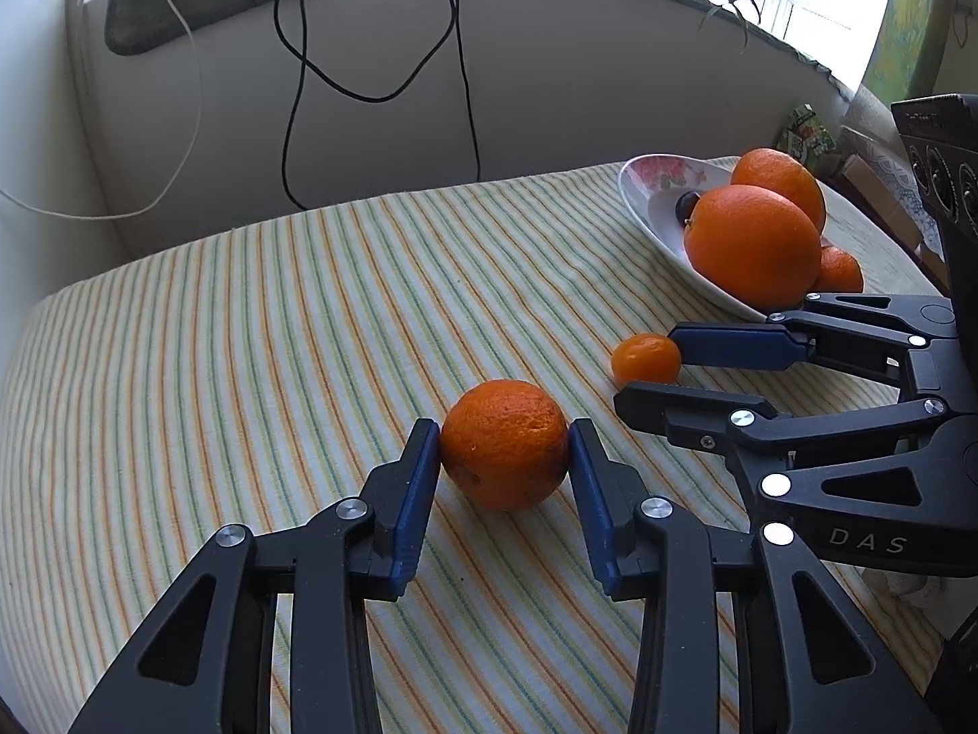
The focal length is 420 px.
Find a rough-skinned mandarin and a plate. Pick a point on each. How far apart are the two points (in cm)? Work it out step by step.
Rough-skinned mandarin: at (505, 446), depth ≈ 10.2 cm
Plate: at (638, 191), depth ≈ 23.6 cm
Gap in the image plane ≈ 13.8 cm
Depth gap = 23.6 - 10.2 = 13.4 cm
Distance = √(gap in the image plane² + depth gap²) = √(13.8² + 13.4²) = 19.2 cm
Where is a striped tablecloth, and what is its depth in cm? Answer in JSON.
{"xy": [276, 314], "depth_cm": 16.4}
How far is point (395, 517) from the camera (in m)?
0.075
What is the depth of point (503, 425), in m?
0.104
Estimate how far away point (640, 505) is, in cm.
7.7
